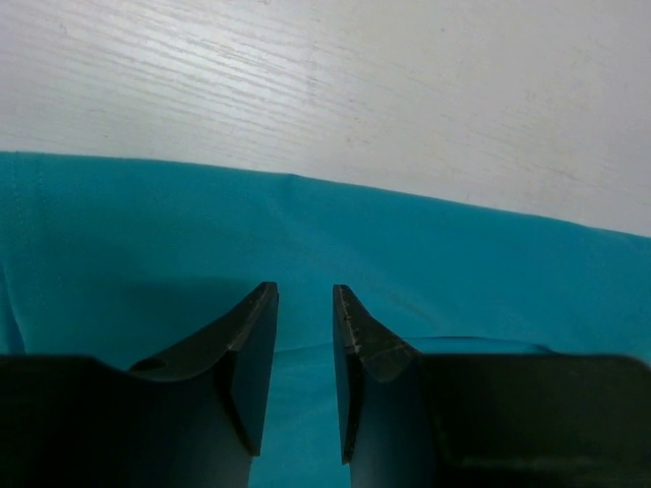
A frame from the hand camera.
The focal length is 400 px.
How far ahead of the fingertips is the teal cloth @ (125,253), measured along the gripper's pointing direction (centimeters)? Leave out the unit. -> 2.7
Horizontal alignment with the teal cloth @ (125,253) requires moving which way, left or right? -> left
